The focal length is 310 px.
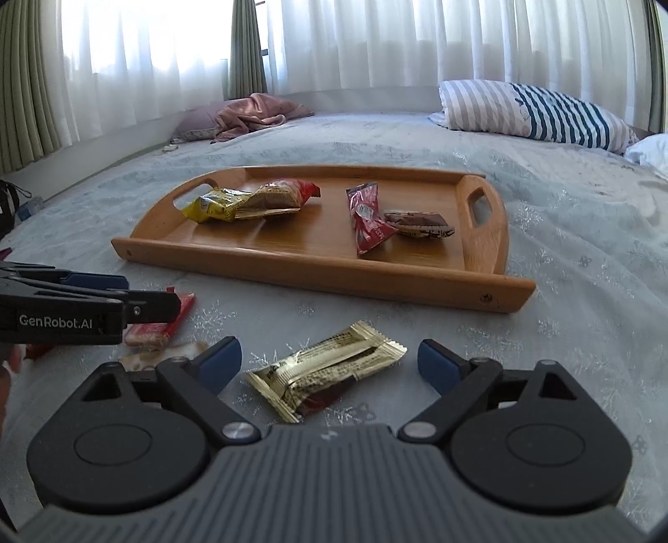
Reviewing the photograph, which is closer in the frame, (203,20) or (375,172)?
(375,172)

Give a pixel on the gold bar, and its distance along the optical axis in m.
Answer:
(326, 372), 0.141 m

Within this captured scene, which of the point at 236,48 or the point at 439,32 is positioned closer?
the point at 439,32

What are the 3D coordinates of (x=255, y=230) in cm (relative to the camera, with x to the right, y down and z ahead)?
(-7.4, -3.5, 29.4)

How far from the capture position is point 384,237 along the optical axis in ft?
0.73

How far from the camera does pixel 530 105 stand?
2.809 ft

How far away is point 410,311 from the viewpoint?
189mm

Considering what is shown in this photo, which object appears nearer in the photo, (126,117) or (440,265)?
(440,265)

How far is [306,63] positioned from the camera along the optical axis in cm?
145.7

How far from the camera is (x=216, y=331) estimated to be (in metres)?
0.18

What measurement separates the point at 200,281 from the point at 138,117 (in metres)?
1.19

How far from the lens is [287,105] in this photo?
138.7 centimetres

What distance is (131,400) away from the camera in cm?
6.1

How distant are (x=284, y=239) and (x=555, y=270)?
232 mm

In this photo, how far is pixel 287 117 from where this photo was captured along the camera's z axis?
1.39 m

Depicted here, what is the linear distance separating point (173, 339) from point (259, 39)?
1.79 meters

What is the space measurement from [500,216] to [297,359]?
0.609ft

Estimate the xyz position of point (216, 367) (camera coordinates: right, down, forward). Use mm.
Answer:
(-45, 40, 112)
